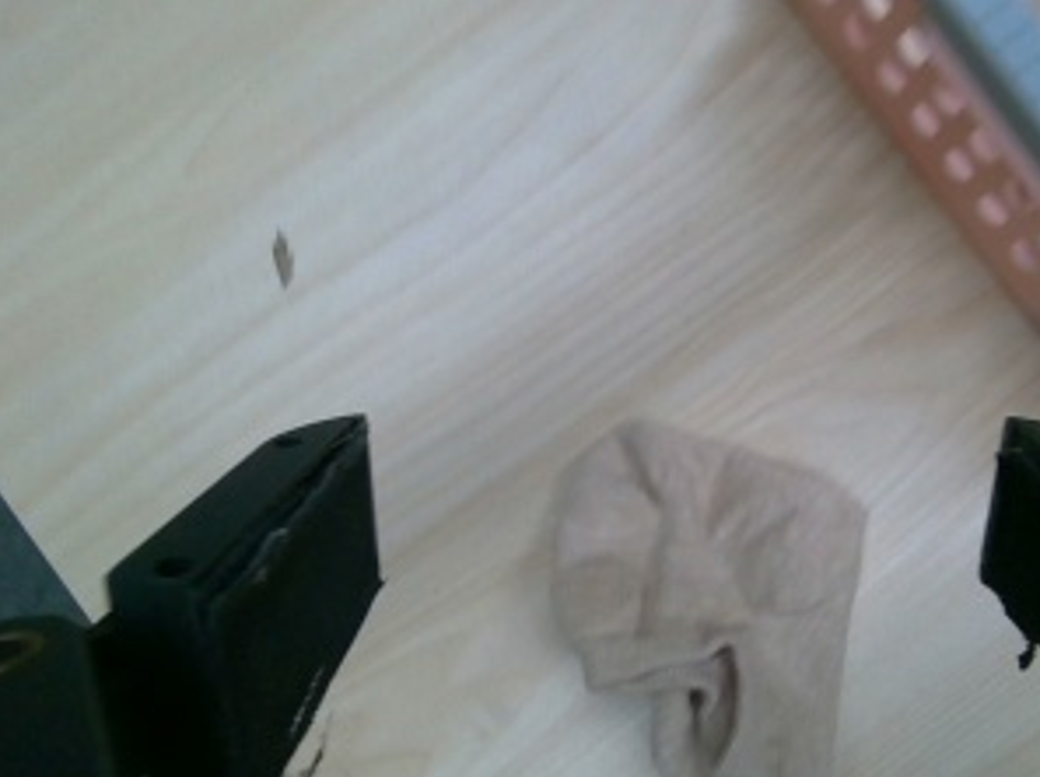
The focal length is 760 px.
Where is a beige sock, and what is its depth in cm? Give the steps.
Location: (712, 537)
Opposite edges: (557, 606), (845, 645)
Size in pixels = √((845 − 557)² + (645 − 606)²) = 291 px
Actual size ≈ 8.6 cm
Distance = focal length × actual size / size in pixels = 760 × 8.6 / 291 = 22.5 cm
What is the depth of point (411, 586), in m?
0.226
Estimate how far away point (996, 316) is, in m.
0.224
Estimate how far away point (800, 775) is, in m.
0.224
